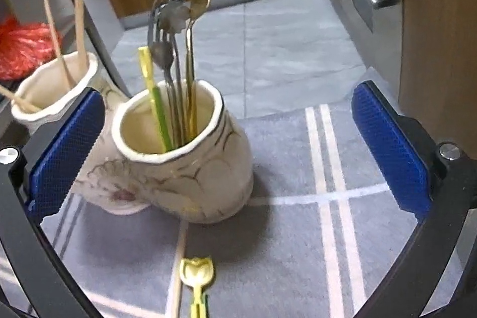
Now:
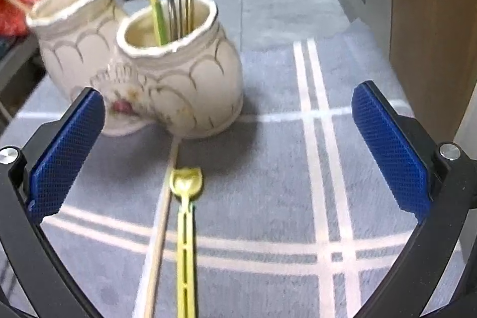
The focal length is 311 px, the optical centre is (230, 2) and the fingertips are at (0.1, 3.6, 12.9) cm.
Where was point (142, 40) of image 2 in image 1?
[141, 125]
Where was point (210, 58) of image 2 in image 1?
[216, 158]
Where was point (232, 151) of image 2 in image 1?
[244, 239]
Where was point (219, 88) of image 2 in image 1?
[228, 182]
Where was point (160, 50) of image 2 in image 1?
[160, 157]
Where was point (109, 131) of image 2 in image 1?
[112, 211]
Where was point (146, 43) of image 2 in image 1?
[145, 138]
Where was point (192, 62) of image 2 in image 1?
[197, 165]
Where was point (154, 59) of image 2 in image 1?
[155, 165]
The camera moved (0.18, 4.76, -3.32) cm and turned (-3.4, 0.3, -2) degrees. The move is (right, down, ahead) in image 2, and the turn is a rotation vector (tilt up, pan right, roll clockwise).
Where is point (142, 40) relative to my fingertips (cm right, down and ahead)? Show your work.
Same point in image 1: (141, 125)
Lens distortion: too large to triangulate
Depth by eye: about 24.9 cm
Right of the camera: about -7.3 cm
Down from the camera: about 3.2 cm
Offset = (right, down, depth) - fingertips = (-7.3, 3.2, 24.9) - (0.1, 3.6, 12.9) = (-7.4, -0.4, 12.0) cm
Between the fingers? no
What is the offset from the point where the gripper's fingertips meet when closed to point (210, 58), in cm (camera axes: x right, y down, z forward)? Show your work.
Same point in image 1: (216, 158)
Lens distortion: too large to triangulate
Depth by eye: about 21.5 cm
Right of the camera = (x - centre x) * depth / focal length = (210 - 230) * 21.5 / 311 = -1.4 cm
Down from the camera = (y - centre y) * depth / focal length = (58 - 2) * 21.5 / 311 = 3.9 cm
Offset = (right, down, depth) - fingertips = (-1.4, 3.9, 21.5) - (0.1, 3.6, 12.9) = (-1.5, 0.3, 8.6) cm
Between the fingers? no
